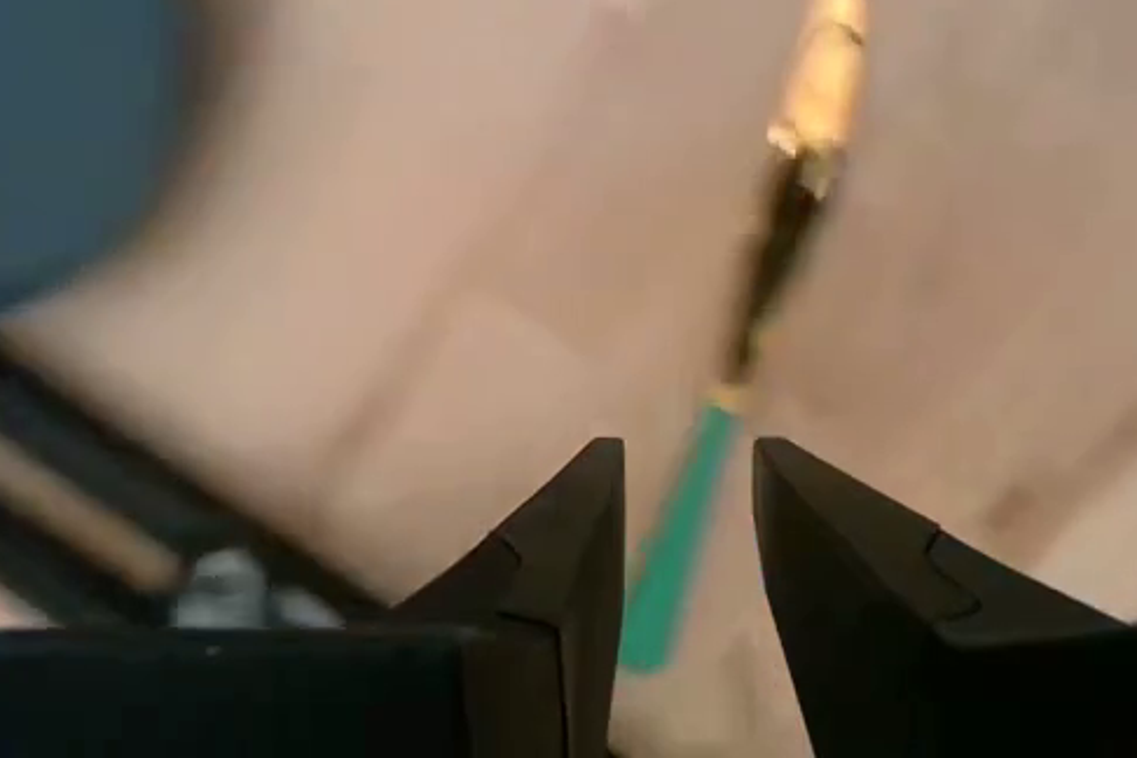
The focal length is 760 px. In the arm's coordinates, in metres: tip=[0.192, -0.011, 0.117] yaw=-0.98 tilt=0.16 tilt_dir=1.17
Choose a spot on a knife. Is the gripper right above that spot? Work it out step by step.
Knife: at (761, 317)
Spot straight below the gripper: (684, 316)
Offset right in the picture ≈ 0.024 m
Offset up in the picture ≈ 0.001 m
Picture right, in the arm's axes = (cos(yaw), sin(yaw)) = (cos(-0.98), sin(-0.98)) = (0.557, -0.830)
Picture up, in the arm's axes = (-sin(yaw), cos(yaw)) = (0.830, 0.557)
Move = offset right * picture right + offset up * picture up = 0.024 * (0.557, -0.830) + 0.001 * (0.830, 0.557) = (0.014, -0.019) m
Goal = tip + move = (0.192, -0.011) + (0.014, -0.019) = (0.206, -0.030) m
Distance to move = sqrt(0.014^2 + (-0.019)^2) = 0.024 m
Lined up (within 0.02 m)? 0.024 >= 0.02, so no
